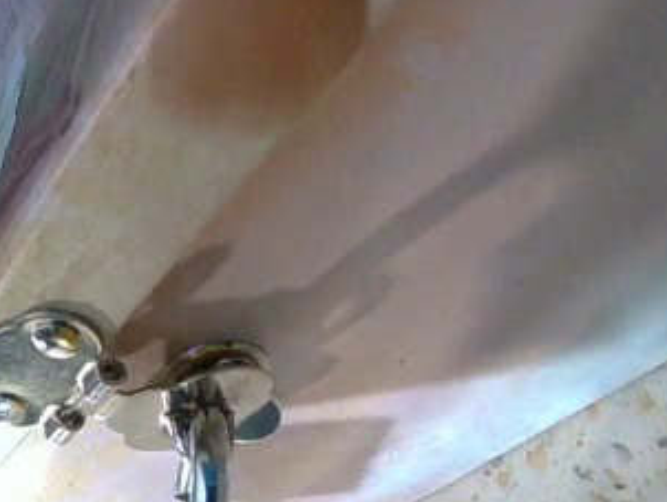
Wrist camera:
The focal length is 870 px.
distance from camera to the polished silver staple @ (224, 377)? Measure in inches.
3.6 in
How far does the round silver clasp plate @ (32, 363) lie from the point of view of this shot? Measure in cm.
8.4 cm
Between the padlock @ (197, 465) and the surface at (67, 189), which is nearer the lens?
the surface at (67, 189)
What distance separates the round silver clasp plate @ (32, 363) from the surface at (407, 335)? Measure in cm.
4.1 cm
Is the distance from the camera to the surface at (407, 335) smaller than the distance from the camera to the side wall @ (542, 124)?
no
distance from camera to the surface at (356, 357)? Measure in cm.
10.0 cm
